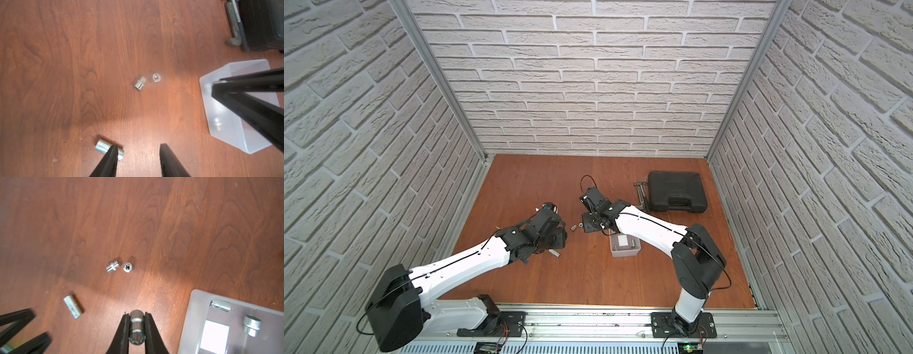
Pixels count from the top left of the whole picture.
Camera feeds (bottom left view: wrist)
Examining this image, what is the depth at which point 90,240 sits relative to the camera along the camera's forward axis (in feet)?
0.721

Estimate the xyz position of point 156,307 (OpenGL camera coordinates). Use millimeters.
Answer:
(37, -78, -188)

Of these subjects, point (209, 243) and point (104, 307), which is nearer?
point (209, 243)

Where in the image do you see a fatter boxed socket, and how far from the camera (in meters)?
(251,324), 0.145 meters

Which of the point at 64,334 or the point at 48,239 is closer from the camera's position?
the point at 64,334

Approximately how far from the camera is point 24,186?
0.278 m

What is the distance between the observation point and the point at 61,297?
23.1cm

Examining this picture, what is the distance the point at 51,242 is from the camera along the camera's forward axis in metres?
0.245

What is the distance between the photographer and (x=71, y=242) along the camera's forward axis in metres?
0.230

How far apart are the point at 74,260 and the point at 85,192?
0.150 meters

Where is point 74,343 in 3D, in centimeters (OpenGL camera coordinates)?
(-13.8, -16.7, -22.1)

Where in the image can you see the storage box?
(191, 315)

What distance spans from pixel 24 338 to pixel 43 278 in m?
0.154

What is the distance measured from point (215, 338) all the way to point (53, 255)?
367 mm

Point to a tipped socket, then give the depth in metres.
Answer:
(112, 266), 0.197 metres

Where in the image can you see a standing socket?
(127,267)

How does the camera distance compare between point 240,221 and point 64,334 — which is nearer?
point 240,221

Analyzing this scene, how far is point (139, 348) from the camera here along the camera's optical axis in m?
0.058

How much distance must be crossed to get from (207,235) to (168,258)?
0.255 feet

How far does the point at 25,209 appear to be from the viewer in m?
0.272

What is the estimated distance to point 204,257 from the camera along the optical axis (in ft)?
0.581
